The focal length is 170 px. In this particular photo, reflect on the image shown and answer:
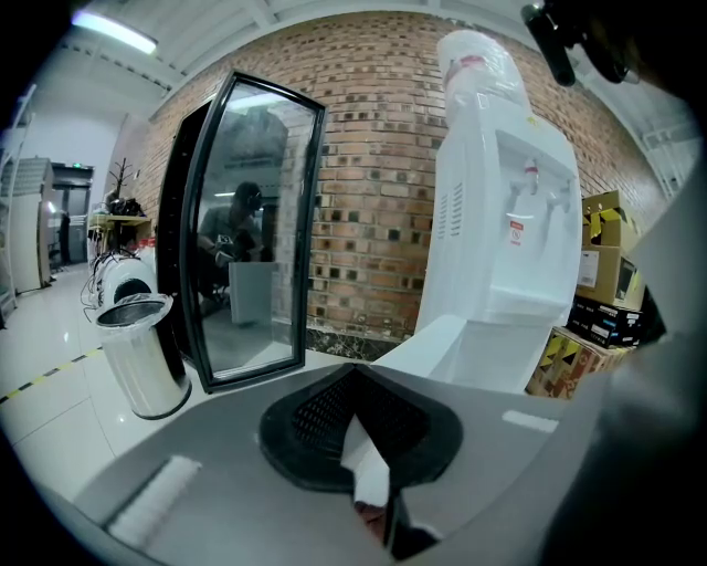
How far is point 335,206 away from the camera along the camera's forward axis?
2.141 ft

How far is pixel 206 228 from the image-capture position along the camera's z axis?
0.34m

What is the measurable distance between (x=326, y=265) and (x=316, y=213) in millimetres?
227

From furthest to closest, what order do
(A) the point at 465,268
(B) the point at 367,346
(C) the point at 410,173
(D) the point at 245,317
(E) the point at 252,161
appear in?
(B) the point at 367,346 > (C) the point at 410,173 > (D) the point at 245,317 > (E) the point at 252,161 > (A) the point at 465,268

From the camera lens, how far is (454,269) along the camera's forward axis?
313mm

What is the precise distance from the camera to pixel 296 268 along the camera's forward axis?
539 millimetres

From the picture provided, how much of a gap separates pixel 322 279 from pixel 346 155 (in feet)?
1.79

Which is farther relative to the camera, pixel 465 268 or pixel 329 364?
pixel 329 364

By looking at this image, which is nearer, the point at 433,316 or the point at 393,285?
the point at 433,316

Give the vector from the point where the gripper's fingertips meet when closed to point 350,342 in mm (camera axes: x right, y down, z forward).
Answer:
(-17, 219, 610)

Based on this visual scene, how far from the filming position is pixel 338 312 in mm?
723

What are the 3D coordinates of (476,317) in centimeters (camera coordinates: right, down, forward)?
(20.6, 6.1, 23.7)

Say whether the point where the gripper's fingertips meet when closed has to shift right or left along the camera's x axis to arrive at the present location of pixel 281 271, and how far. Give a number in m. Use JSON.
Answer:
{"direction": "left", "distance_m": 0.250}

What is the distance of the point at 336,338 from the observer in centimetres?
73.0

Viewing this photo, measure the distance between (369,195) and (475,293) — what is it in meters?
0.55

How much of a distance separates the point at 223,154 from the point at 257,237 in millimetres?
264

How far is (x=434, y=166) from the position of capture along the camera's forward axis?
1.812 ft

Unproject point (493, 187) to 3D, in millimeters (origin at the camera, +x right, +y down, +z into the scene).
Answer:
(230, -154, 202)

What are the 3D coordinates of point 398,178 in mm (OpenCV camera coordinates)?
(181, -409, 588)

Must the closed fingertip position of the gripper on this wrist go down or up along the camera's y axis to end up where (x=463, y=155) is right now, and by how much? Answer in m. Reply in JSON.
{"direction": "up", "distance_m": 0.320}

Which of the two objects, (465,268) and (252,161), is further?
(252,161)

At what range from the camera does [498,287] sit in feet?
0.75

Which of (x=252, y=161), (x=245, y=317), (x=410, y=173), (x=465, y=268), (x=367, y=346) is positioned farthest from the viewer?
(x=367, y=346)

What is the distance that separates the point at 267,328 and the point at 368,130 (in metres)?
0.90

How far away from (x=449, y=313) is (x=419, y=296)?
342 millimetres

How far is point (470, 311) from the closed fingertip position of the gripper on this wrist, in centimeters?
22.9

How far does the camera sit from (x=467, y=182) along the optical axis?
10.16 inches
